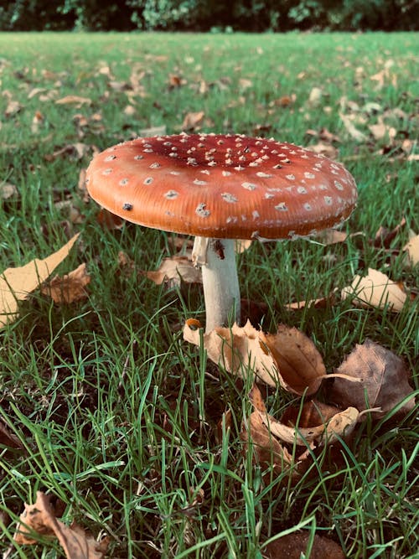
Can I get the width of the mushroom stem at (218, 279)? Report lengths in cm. About 2.1 cm, judging by the image.
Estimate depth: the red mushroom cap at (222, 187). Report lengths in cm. Depth: 36.8 cm.
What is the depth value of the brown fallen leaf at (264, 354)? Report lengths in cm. 38.8 cm or so.
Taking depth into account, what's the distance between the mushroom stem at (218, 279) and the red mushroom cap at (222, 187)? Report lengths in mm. I get 94 mm.
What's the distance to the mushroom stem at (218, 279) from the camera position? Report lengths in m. Estimated at 0.451 m.
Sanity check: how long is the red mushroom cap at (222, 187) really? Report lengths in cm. 13.5 cm, roughly.
